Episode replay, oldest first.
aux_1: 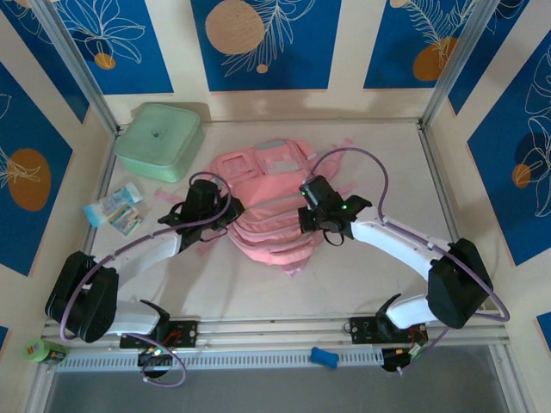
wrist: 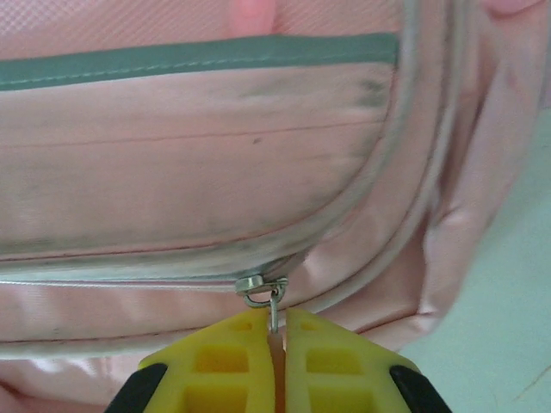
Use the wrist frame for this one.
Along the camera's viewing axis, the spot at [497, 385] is 18 cm out.
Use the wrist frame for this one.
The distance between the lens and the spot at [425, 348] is 18 cm.
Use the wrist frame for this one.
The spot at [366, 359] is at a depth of 7 cm.
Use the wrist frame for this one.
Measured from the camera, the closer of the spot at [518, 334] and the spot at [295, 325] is the spot at [295, 325].
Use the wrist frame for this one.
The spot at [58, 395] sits 16 cm from the camera.
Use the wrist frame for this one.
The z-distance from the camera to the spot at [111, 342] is 14 cm.
